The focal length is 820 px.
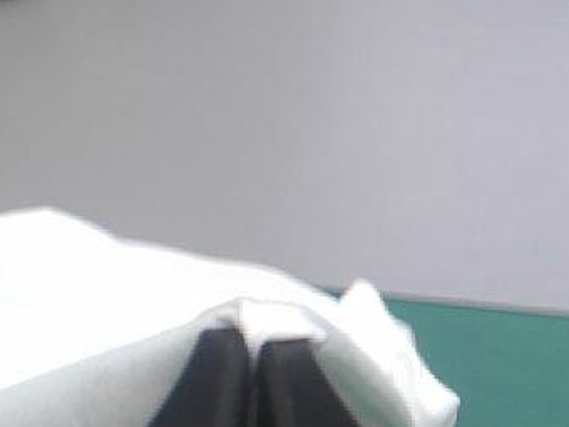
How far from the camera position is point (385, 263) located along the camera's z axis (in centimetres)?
139.0

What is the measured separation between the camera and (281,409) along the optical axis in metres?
0.095

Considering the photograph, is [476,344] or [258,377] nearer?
[258,377]

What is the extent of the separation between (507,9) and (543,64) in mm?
196

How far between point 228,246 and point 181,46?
614 millimetres

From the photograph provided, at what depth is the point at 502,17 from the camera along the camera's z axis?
1793 mm

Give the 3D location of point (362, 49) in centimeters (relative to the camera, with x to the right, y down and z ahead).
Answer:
(16.7, -35.4, 177.4)

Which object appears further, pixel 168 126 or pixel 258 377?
pixel 168 126

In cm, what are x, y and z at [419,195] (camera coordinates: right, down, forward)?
(23.9, -3.3, 148.7)

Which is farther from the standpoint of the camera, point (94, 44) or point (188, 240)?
point (94, 44)

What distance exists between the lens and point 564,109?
5.224 ft

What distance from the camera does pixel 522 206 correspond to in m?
1.446

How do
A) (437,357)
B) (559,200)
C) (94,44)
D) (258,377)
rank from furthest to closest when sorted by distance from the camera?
(94,44) → (559,200) → (437,357) → (258,377)

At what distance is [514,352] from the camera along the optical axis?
509 mm

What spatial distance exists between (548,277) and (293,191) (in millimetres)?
458

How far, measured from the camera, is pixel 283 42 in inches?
71.77

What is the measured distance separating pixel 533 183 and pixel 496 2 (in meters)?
0.541

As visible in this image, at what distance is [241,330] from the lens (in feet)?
0.386

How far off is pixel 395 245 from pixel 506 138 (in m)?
0.329

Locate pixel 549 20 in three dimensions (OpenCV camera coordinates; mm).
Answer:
(559, -408, 1769)

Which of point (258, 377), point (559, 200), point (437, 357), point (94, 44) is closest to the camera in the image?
point (258, 377)

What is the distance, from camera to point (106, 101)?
5.763 ft

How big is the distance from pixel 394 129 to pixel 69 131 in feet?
2.198
